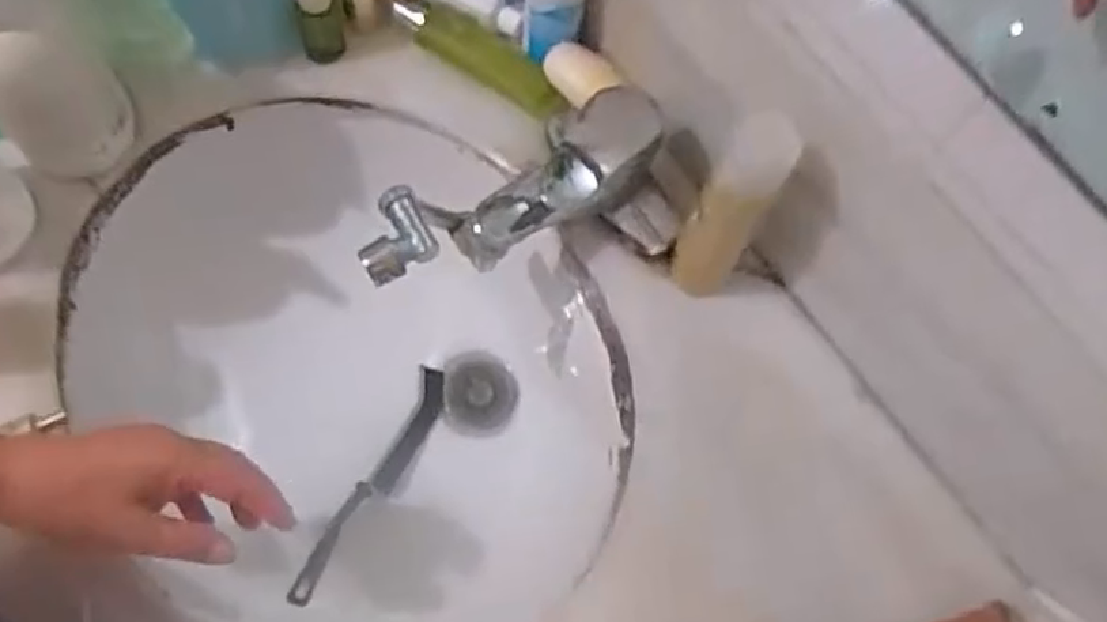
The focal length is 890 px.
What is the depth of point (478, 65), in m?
0.59
